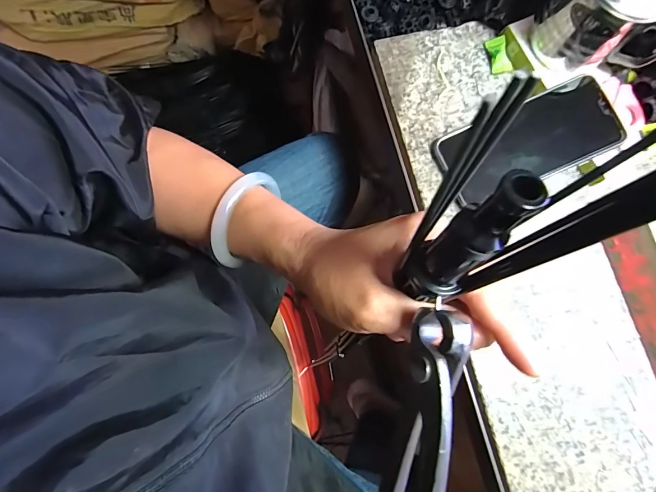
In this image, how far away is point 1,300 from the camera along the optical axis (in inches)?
5.59

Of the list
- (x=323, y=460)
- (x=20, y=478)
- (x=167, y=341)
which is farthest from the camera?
(x=323, y=460)

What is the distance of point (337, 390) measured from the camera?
99.6cm

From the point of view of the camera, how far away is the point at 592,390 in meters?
0.32

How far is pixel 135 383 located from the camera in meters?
0.20

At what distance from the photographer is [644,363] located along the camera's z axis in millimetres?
324

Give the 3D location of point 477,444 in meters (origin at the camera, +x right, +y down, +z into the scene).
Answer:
(0.442, 0.587, 1.081)

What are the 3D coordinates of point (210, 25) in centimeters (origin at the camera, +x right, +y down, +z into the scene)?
(-36.6, -68.7, 113.9)

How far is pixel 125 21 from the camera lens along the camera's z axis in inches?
41.92

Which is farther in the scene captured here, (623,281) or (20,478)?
(623,281)

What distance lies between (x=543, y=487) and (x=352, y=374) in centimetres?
73.3

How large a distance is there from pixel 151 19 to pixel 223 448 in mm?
1228

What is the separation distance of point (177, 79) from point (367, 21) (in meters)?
0.99

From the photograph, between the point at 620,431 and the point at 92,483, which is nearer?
the point at 92,483

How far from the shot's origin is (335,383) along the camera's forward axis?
3.329ft

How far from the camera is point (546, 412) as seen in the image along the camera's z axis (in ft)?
1.03

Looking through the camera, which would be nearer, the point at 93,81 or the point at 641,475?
the point at 93,81

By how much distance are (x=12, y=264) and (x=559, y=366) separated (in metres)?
0.40

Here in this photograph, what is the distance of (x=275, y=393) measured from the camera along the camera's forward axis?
376 millimetres

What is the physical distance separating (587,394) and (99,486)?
0.36m

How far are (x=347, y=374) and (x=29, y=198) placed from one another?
3.042 feet

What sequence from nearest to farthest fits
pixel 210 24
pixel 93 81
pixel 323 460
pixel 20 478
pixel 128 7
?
pixel 20 478, pixel 93 81, pixel 323 460, pixel 128 7, pixel 210 24

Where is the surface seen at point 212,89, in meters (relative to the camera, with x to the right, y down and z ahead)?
(-0.367, -0.497, 1.164)
